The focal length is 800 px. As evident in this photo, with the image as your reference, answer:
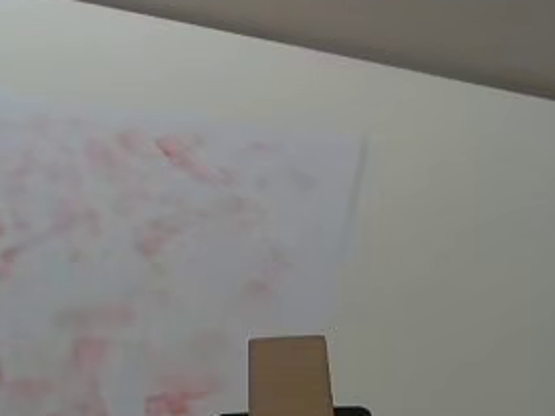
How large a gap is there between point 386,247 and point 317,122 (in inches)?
3.75

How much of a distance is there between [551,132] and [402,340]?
170 millimetres

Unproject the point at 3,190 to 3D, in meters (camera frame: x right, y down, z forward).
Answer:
(-0.113, -0.007, 0.327)

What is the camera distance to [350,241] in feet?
1.029

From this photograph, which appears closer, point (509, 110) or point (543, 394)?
point (543, 394)

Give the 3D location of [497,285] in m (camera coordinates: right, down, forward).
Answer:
(0.083, 0.029, 0.297)

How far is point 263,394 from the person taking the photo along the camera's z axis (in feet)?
0.517

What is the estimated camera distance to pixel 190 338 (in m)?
0.267

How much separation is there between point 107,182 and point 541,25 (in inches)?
9.33

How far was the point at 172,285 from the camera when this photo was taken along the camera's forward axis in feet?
0.944

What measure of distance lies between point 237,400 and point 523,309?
0.367 feet

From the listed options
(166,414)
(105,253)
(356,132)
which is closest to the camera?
(166,414)

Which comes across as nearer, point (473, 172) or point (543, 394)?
point (543, 394)

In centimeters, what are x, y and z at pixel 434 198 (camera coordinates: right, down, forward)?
(6.7, -0.4, 33.9)

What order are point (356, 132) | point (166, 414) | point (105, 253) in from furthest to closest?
1. point (356, 132)
2. point (105, 253)
3. point (166, 414)

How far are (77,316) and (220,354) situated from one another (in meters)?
0.053

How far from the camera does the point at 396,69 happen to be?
43.6cm

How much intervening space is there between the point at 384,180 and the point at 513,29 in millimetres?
132

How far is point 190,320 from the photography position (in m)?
0.274

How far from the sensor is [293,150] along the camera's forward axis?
1.191ft

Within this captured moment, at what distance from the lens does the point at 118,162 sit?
34.8 centimetres

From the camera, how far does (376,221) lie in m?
0.324

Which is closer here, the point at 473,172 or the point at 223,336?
the point at 223,336
